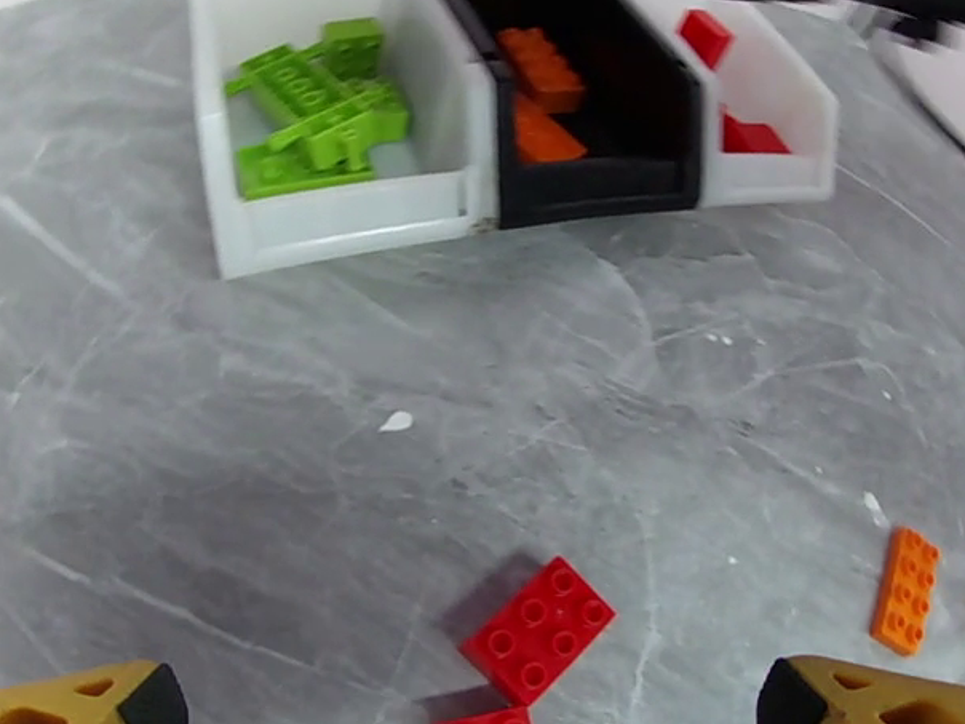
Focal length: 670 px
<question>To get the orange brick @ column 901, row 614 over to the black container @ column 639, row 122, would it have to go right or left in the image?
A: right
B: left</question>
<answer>B</answer>
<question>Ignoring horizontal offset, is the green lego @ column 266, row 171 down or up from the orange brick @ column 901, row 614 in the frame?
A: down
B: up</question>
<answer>B</answer>
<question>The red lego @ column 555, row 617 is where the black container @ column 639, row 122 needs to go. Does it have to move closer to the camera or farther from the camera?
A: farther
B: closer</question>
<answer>B</answer>
